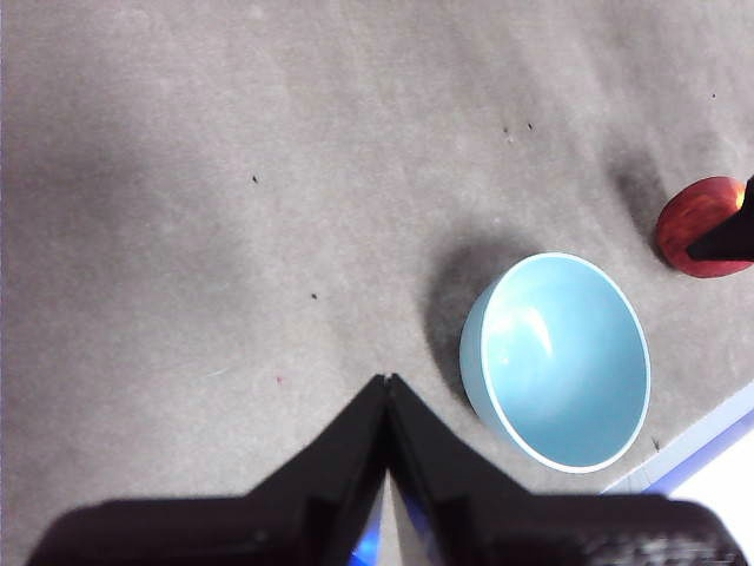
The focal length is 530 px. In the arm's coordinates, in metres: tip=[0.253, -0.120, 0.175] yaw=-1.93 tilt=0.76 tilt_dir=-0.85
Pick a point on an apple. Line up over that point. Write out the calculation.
Apple: pixel (713, 199)
Going straight down, the gripper lands at: (254, 431)
Gap right in the picture ~ 0.300 m
Gap up in the picture ~ 0.159 m
Picture right, in the arm's axes = (cos(yaw), sin(yaw)) = (cos(-1.93), sin(-1.93)) = (-0.352, -0.936)
Picture up, in the arm's axes = (-sin(yaw), cos(yaw)) = (0.936, -0.352)
Move = gap right * picture right + gap up * picture up = 0.300 * (-0.352, -0.936) + 0.159 * (0.936, -0.352) = (0.043, -0.337) m
Goal = tip + move = (0.253, -0.120) + (0.043, -0.337) = (0.296, -0.457) m
Length of the move = sqrt(0.043**2 + (-0.337)**2) = 0.340 m
Lined up before the move (within 0.02 m)? 0.340 >= 0.02, so no
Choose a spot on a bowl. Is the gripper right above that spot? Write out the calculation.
Bowl: pixel (556, 354)
Going straight down, the gripper lands at: (254, 431)
Gap right in the picture ~ 0.192 m
Gap up in the picture ~ 0.050 m
Picture right, in the arm's axes = (cos(yaw), sin(yaw)) = (cos(-1.93), sin(-1.93)) = (-0.352, -0.936)
Picture up, in the arm's axes = (-sin(yaw), cos(yaw)) = (0.936, -0.352)
Move = gap right * picture right + gap up * picture up = 0.192 * (-0.352, -0.936) + 0.050 * (0.936, -0.352) = (-0.021, -0.197) m
Goal = tip + move = (0.253, -0.120) + (-0.021, -0.197) = (0.232, -0.317) m
Length of the move = sqrt((-0.021)**2 + (-0.197)**2) = 0.198 m
Lined up (within 0.02 m)? 0.198 >= 0.02, so no
